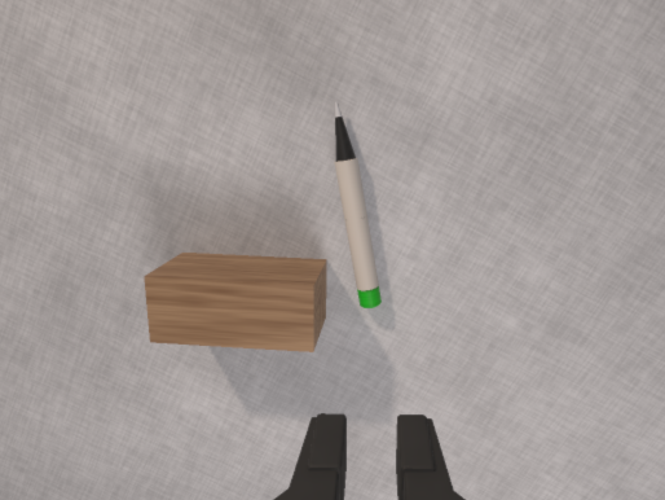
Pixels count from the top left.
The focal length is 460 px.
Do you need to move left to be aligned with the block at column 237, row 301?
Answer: yes
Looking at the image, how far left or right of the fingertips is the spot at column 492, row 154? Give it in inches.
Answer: About 2.4 in right, I think.
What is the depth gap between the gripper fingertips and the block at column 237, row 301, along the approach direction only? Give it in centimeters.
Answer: 8.4 cm from the fingertips.
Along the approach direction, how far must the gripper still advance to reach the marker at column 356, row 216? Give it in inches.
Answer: Close to 4.4 in.
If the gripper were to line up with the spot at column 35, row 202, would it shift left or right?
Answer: I'd say left.
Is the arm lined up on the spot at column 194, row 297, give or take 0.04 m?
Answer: no
